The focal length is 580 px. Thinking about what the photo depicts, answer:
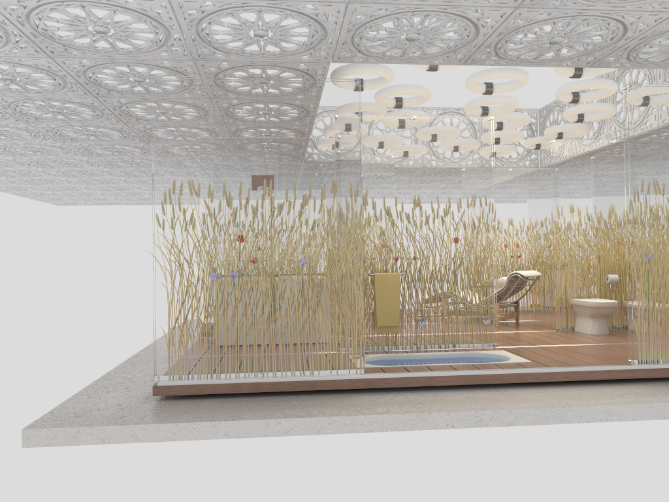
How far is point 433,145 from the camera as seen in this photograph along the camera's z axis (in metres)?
6.45

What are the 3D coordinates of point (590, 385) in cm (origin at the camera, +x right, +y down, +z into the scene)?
(234, 123, 530)

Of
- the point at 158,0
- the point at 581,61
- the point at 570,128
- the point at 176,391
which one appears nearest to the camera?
the point at 158,0

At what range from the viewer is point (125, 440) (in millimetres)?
4221

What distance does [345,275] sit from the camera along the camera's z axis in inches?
200

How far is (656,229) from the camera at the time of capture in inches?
211

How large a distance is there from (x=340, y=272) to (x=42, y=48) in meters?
3.10

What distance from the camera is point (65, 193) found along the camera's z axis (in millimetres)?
14916

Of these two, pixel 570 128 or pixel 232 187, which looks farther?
pixel 570 128

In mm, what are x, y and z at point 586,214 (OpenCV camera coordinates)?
(3448, -496, 7933)

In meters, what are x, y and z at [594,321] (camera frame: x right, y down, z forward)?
(3.36, 0.92, 7.50)

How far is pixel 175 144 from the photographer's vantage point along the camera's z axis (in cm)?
495

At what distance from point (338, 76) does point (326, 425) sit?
3750 millimetres

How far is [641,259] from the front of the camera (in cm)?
535

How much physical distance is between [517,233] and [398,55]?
6167mm

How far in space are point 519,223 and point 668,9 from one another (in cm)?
643

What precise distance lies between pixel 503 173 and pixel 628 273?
5.26 metres

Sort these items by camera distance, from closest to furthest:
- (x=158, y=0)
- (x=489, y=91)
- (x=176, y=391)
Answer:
(x=158, y=0), (x=176, y=391), (x=489, y=91)

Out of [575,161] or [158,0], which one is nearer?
[158,0]

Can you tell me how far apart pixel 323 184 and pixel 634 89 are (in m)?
3.03

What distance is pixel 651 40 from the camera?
480cm

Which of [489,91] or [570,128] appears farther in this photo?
[570,128]

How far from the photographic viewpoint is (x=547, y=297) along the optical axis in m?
10.5
